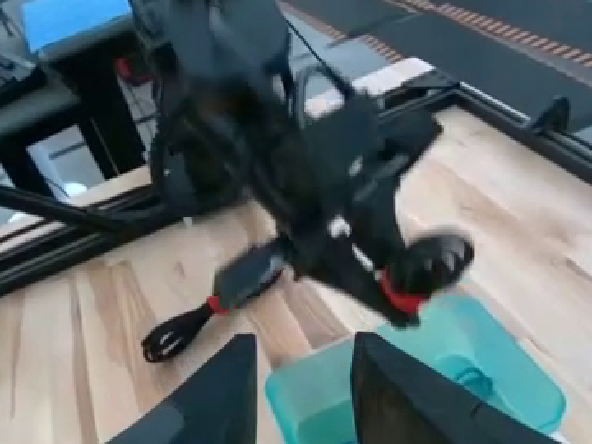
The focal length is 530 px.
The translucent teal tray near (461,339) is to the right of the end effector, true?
yes

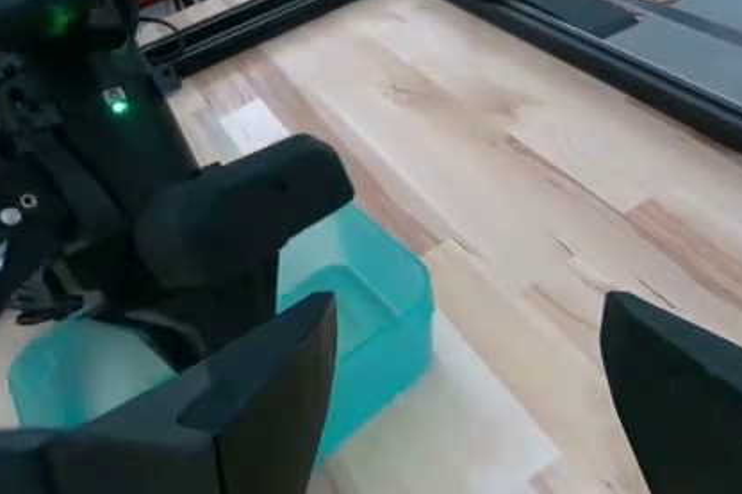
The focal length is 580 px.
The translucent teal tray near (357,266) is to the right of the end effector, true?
no

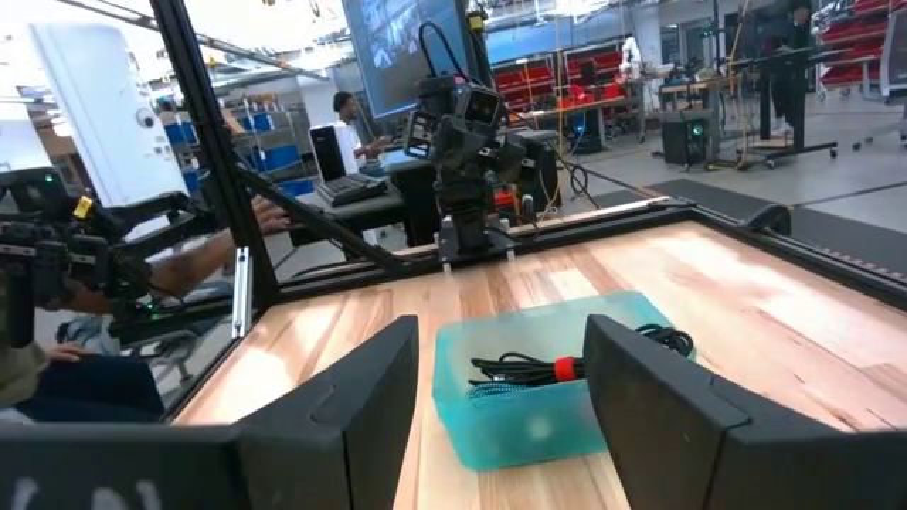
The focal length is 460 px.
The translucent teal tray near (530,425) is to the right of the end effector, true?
yes

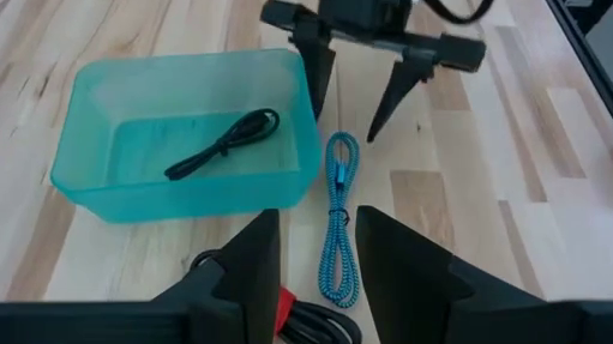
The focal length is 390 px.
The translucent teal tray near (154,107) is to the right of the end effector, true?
no

